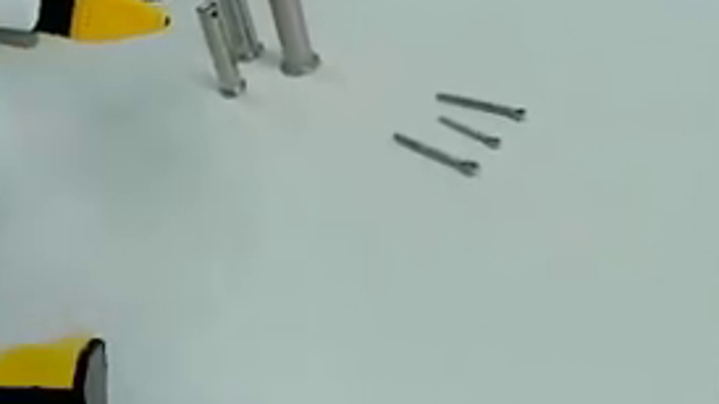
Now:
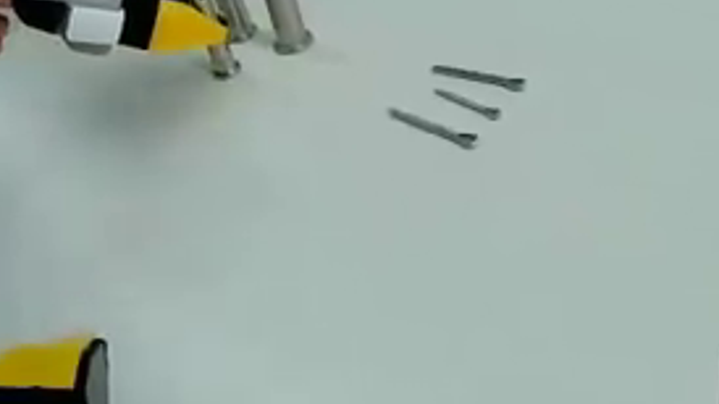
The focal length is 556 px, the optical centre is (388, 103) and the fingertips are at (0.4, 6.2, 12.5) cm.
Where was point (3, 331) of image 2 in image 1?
[3, 332]
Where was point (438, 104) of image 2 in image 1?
[441, 131]
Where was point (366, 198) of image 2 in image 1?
[370, 220]
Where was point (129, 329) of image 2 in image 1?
[127, 334]
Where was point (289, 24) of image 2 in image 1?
[297, 46]
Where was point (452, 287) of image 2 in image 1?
[454, 309]
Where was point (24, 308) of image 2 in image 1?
[24, 310]
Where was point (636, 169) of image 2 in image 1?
[632, 198]
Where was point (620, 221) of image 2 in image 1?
[616, 249]
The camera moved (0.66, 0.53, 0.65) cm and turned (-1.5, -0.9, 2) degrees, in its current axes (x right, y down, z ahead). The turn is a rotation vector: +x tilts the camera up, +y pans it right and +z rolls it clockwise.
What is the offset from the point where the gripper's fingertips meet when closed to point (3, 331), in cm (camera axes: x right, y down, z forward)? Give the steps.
In image 1: (3, 332)
Lens distortion: too large to triangulate
Depth: about 20.1 cm
Right of the camera: about -18.3 cm
Down from the camera: about 10.9 cm
Offset = (right, down, depth) - fingertips = (-18.3, 10.9, 20.1) - (0.4, 6.2, 12.5) = (-18.7, 4.7, 7.6) cm
Between the fingers? no
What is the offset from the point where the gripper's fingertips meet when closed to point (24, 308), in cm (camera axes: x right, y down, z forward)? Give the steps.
In image 1: (24, 310)
Lens distortion: too large to triangulate
Depth: about 21.2 cm
Right of the camera: about -17.5 cm
Down from the camera: about 9.8 cm
Offset = (right, down, depth) - fingertips = (-17.5, 9.8, 21.2) - (0.4, 6.2, 12.5) = (-17.9, 3.6, 8.7) cm
Between the fingers? no
